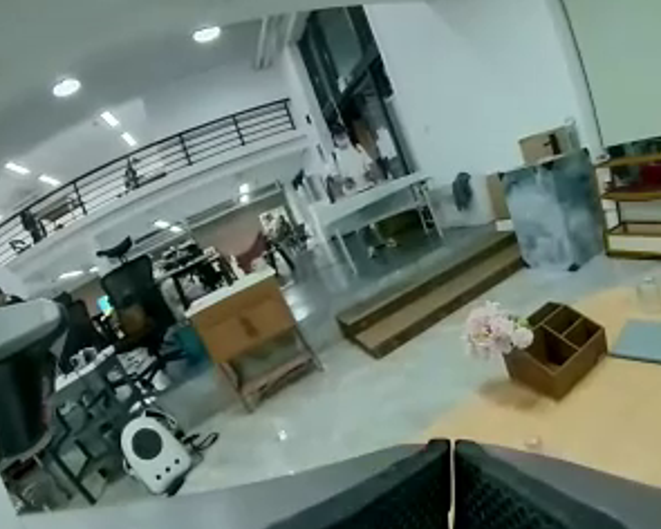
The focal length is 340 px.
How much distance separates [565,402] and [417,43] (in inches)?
152.30

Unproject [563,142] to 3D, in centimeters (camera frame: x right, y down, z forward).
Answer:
(166.6, -96.0, 202.5)

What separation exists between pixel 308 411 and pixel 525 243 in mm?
1954

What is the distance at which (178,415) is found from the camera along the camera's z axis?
8.268ft

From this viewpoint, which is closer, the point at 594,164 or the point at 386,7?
the point at 594,164

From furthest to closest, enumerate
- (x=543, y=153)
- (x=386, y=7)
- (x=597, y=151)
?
(x=386, y=7), (x=543, y=153), (x=597, y=151)

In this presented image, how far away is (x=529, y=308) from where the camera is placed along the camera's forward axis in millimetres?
1795

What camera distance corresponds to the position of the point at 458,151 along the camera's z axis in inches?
132.71

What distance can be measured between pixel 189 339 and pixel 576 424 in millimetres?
3016

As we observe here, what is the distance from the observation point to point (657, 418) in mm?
371

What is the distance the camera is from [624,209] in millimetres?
1795

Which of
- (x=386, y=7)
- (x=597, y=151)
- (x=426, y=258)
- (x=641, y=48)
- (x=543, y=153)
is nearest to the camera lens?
(x=641, y=48)

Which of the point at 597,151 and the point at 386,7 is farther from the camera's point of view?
the point at 386,7

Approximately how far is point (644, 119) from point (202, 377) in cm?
375.1

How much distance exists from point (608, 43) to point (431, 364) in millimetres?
2537

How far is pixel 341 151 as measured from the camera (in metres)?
3.940

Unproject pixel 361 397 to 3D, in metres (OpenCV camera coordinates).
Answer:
(0.146, 0.740, 1.827)

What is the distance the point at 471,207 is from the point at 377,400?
2.379m

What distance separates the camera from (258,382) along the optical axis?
243.6cm

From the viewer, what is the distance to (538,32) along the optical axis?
192.9 centimetres

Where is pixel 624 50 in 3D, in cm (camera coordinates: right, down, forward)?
(184.8, -154.9, 149.1)

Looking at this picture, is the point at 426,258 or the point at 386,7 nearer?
the point at 426,258

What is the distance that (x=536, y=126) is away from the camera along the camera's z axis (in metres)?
2.306
